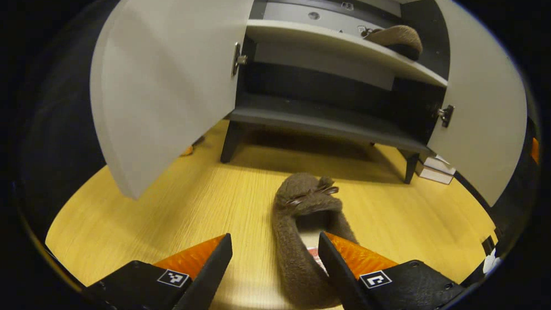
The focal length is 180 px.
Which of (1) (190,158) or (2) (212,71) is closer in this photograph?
(2) (212,71)

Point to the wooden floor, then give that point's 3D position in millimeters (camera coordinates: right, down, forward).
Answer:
[194,202], at (-136, 89, 266)

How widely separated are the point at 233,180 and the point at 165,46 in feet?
0.92

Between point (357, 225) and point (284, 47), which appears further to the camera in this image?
point (284, 47)

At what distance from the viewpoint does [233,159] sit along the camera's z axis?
0.39m

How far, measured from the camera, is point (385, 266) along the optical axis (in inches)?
2.84

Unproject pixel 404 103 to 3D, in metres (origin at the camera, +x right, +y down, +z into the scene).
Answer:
(0.398, -0.189, 0.423)

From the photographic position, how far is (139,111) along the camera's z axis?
0.10 m

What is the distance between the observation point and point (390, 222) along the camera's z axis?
0.27 m

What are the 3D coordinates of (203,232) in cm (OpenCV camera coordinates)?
(-10.5, 12.5, 21.9)

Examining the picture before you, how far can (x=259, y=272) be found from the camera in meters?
0.18

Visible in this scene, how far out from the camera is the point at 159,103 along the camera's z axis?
0.12m

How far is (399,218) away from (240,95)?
0.52m

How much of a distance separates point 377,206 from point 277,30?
17.30 inches

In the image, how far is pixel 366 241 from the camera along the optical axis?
0.23 m

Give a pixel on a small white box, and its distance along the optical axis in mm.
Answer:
[431,172], 399 mm

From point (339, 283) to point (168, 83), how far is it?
0.22 meters

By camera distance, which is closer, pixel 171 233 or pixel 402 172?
pixel 171 233

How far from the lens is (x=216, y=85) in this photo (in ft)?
0.76

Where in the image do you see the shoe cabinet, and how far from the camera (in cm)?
(327, 118), 40.3 cm
